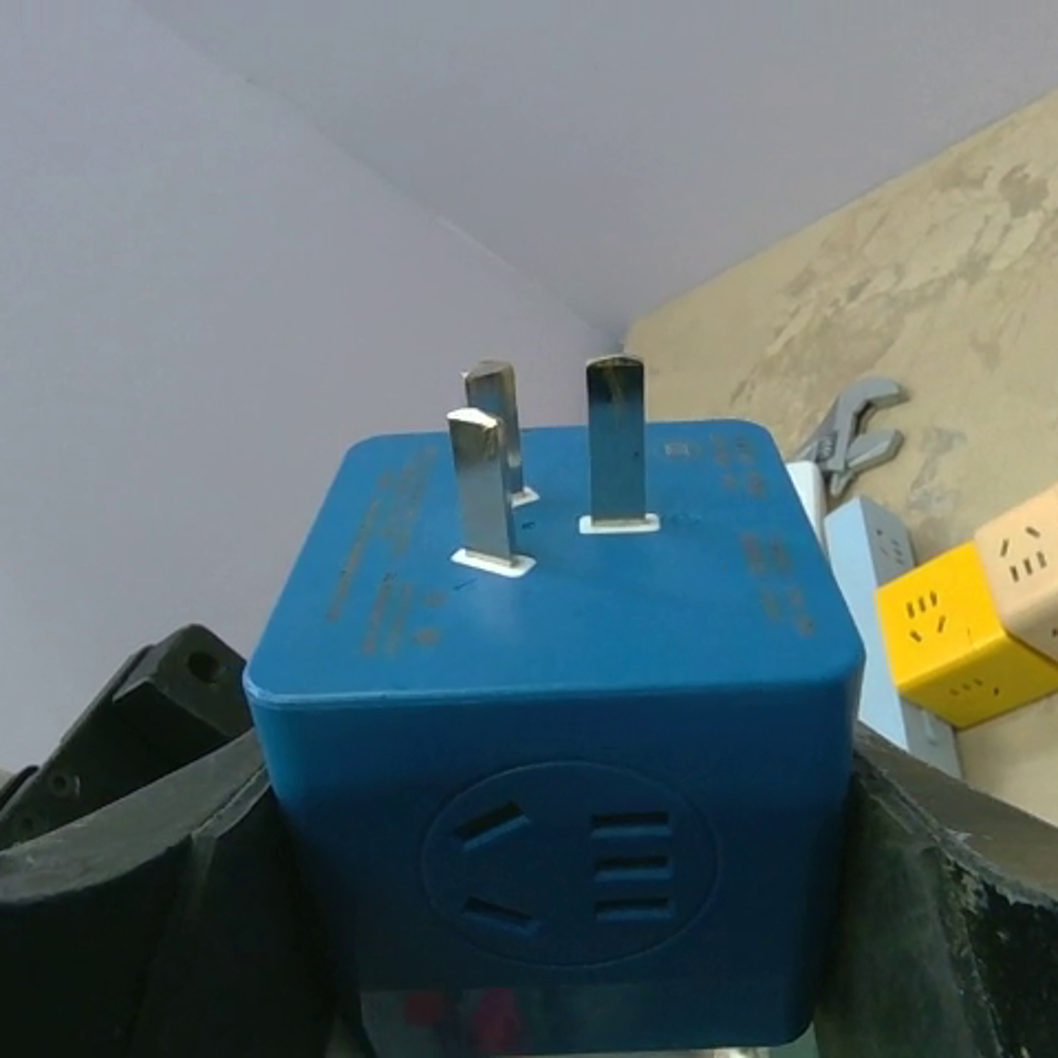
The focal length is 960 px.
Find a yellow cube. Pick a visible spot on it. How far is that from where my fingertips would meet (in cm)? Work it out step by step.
Where the fingertips would meet: at (574, 712), depth ≈ 14.8 cm
Yellow cube: at (968, 673), depth ≈ 42.9 cm
Forward = object depth − fingertip depth = 42.9 − 14.8 = 28.1 cm
Right of the fingertips ≈ 17.4 cm
Down from the fingertips ≈ 3.3 cm
Straight-line distance = √(forward² + right² + down²) = √(28.1² + 17.4² + 3.3²) = 33.2 cm
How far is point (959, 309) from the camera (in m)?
0.59
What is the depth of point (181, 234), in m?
0.69
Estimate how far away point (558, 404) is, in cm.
88.2
